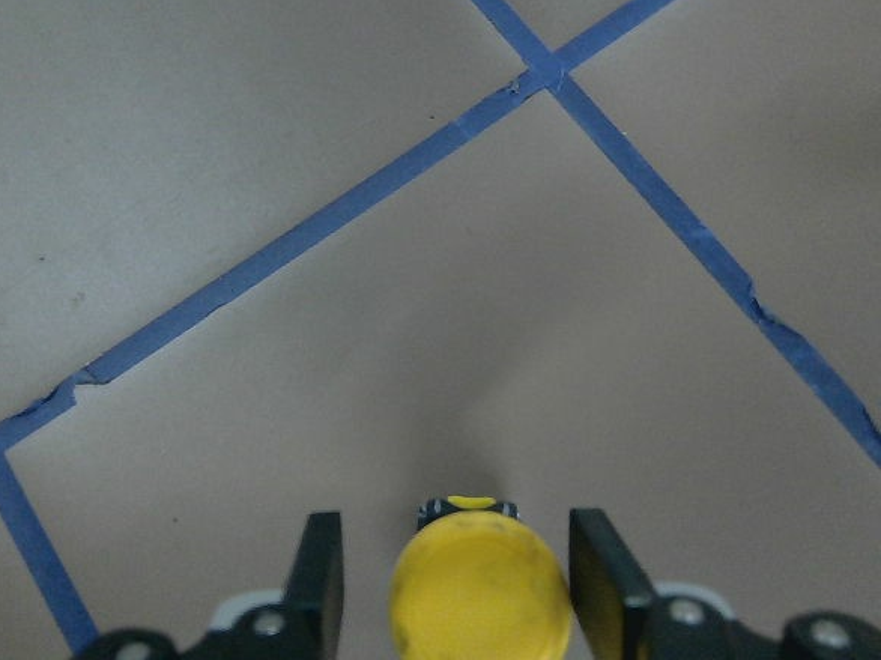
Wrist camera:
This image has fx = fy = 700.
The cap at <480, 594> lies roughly 2.2 cm from the fingertips.
